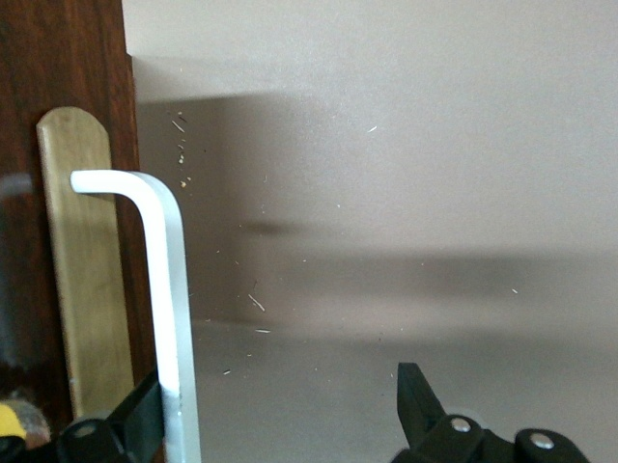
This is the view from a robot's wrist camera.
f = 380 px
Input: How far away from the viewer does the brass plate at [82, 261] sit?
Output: Around 14.1cm.
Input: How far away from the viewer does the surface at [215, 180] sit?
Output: Around 27.6cm.
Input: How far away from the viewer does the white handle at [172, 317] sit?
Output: Around 12.5cm.
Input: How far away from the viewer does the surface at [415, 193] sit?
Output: Around 25.2cm.
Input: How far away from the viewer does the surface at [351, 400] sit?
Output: Around 28.3cm.
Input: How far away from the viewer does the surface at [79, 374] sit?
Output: Around 13.8cm.
